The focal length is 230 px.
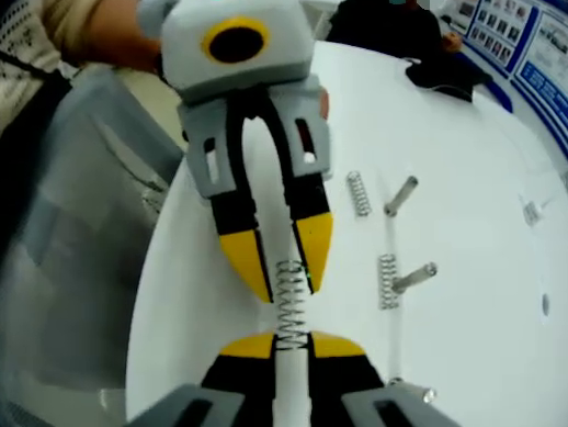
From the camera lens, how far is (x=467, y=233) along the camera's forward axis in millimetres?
229

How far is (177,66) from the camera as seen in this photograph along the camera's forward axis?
0.269 ft

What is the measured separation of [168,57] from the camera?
76 mm

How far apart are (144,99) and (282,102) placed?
2.343 meters

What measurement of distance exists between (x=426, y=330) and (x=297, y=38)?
25.1 centimetres

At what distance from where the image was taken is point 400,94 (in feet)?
1.257

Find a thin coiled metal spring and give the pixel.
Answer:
(287, 302)

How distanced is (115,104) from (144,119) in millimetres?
42

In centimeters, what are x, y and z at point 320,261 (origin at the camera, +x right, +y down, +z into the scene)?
(2.0, 2.7, 12.6)

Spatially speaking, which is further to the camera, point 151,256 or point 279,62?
point 151,256

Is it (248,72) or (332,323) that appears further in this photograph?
(332,323)

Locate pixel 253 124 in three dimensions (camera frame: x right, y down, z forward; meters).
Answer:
(-0.042, -0.123, 0.302)

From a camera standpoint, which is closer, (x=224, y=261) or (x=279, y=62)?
(x=279, y=62)

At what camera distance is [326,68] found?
41.2 cm

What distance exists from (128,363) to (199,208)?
180 millimetres

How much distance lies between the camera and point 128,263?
0.229 m

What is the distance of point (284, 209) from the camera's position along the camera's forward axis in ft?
0.772

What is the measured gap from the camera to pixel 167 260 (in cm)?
20.3
